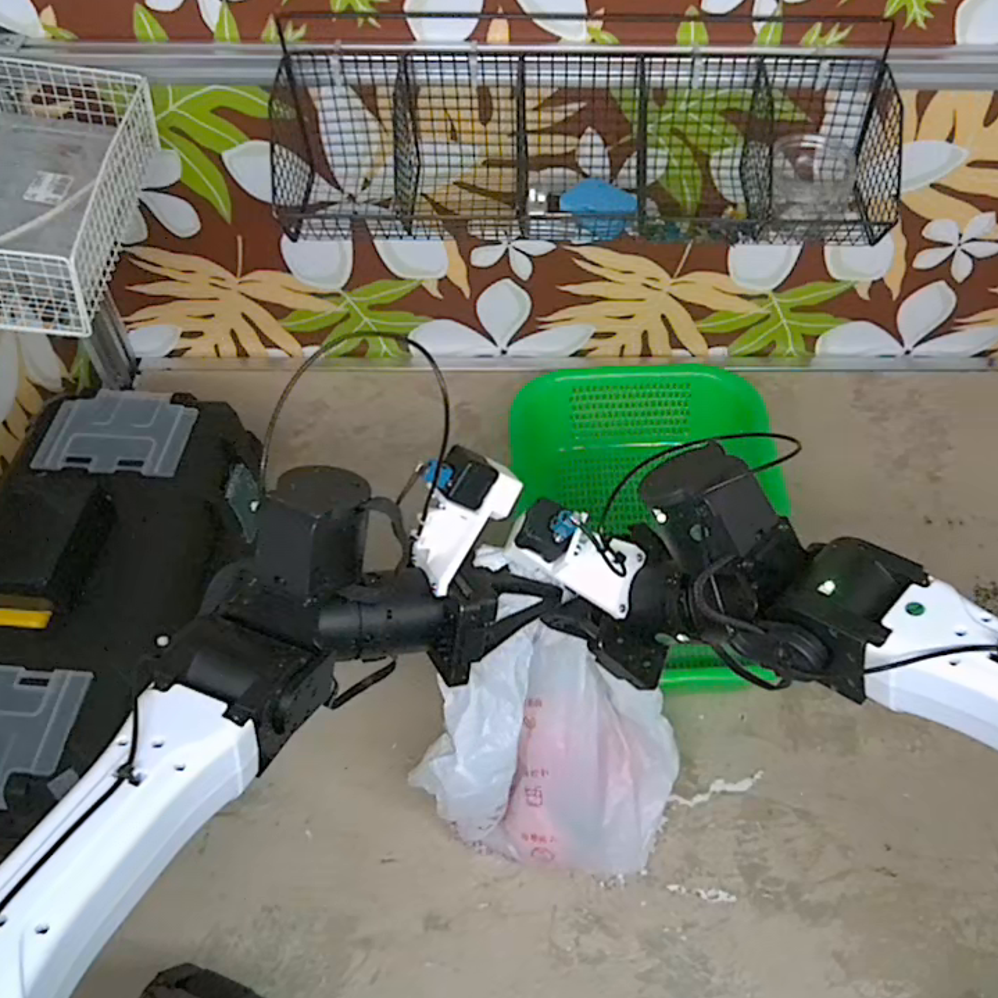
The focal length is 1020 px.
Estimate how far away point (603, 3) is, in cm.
92.1
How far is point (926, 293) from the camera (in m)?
1.195
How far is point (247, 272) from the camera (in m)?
1.175
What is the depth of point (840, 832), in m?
0.881
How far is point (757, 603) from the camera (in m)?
0.598
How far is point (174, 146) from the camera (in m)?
1.036
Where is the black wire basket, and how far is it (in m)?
(489, 129), 0.999 m
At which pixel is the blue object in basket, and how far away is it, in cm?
(600, 206), 96.6 cm
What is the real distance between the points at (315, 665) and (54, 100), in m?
0.665
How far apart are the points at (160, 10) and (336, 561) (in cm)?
61.8
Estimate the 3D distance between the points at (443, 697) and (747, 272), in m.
0.652
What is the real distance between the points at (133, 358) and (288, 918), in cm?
72.3
